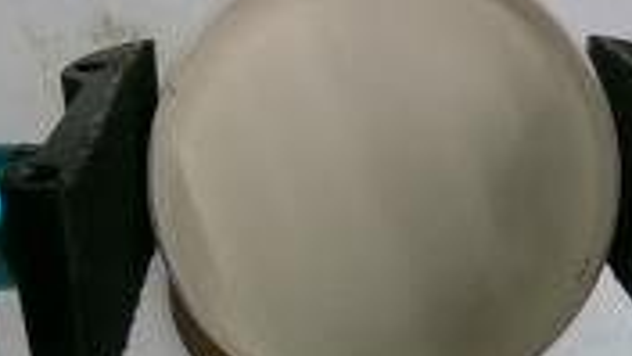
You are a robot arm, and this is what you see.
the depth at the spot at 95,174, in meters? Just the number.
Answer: 0.082
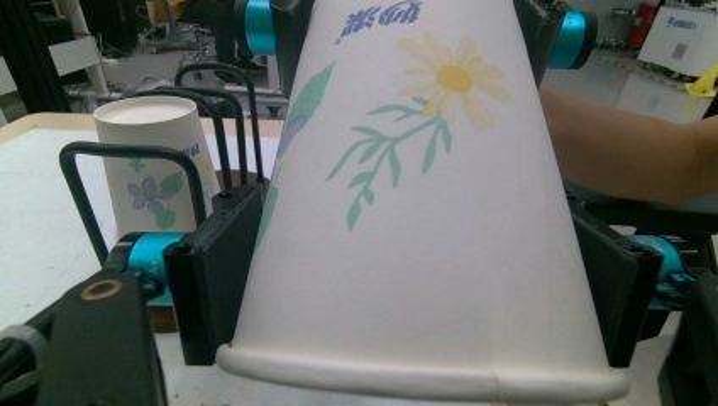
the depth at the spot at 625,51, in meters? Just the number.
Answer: 4.132
